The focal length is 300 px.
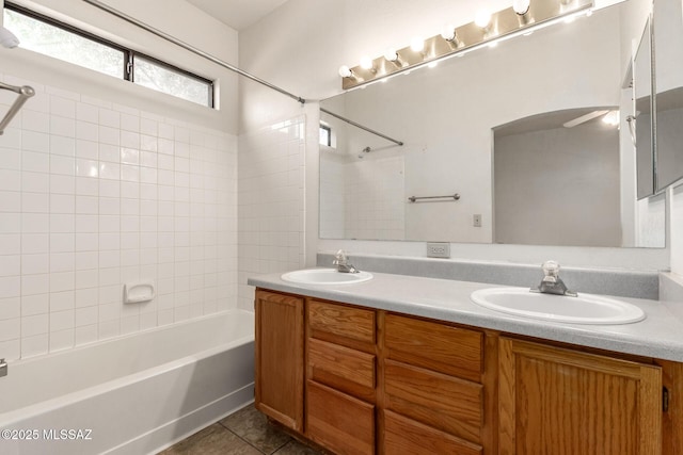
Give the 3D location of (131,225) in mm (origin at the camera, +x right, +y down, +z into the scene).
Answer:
(-1450, -15, 2092)

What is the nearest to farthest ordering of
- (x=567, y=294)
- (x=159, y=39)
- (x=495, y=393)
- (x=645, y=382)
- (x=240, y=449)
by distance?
(x=645, y=382), (x=495, y=393), (x=567, y=294), (x=240, y=449), (x=159, y=39)

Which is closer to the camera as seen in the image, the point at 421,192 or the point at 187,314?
the point at 421,192

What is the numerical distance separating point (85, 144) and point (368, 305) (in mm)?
2010

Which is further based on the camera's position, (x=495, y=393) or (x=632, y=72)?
(x=632, y=72)

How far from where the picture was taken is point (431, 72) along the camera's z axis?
5.54ft

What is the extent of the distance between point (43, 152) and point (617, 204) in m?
2.87

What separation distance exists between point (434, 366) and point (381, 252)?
2.93ft

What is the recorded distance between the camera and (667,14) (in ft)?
3.11

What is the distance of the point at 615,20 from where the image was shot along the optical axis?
1.23m

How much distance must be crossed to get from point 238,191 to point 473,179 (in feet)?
6.54

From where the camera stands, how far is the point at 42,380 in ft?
5.44

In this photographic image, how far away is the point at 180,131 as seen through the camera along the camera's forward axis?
2.34 m

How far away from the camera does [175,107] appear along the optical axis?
2305mm

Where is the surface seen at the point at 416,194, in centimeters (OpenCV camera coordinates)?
(43, -19, 172)

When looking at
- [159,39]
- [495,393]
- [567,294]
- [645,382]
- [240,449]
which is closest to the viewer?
[645,382]

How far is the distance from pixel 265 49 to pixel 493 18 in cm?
178

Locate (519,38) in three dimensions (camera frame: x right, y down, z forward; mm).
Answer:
(839, -892, 1429)

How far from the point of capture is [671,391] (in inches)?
28.6

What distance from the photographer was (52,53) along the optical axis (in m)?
1.82

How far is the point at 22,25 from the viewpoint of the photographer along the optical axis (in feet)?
5.65

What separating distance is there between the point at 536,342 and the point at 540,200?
74 centimetres

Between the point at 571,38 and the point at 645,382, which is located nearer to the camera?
the point at 645,382
